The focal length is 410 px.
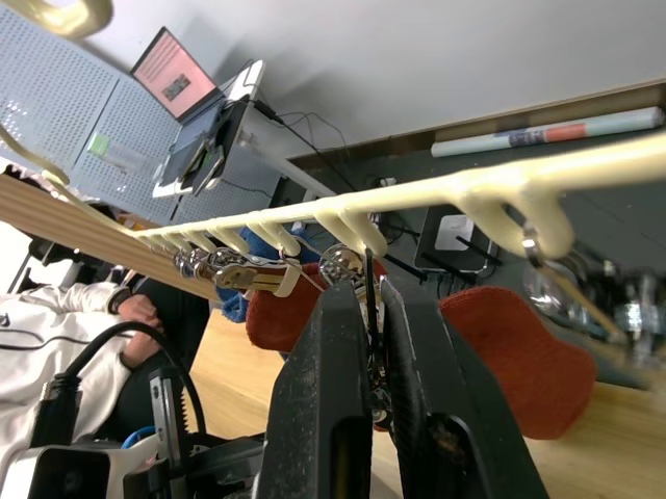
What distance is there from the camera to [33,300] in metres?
0.986

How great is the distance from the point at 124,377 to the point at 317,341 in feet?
3.380

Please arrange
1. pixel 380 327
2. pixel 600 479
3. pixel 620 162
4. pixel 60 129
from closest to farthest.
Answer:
pixel 620 162 < pixel 380 327 < pixel 600 479 < pixel 60 129

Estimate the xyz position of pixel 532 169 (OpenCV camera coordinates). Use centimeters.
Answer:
(3.4, -1.3, 6.8)

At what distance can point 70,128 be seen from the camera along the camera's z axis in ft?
4.877

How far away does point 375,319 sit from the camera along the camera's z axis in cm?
9.0

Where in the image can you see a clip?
(366, 269)

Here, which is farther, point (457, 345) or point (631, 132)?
point (631, 132)

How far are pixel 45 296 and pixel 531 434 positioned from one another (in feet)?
3.681

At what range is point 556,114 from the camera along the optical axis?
1.099 m

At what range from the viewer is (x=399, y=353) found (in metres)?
0.075

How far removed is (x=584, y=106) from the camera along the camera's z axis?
104.1 centimetres

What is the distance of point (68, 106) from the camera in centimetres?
147.6

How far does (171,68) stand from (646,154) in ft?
4.758

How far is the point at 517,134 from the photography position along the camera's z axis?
1162mm

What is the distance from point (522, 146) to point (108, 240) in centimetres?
110.8

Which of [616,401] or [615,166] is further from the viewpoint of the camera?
[616,401]

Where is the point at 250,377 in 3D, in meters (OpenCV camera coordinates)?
(-0.113, 0.179, 0.548)
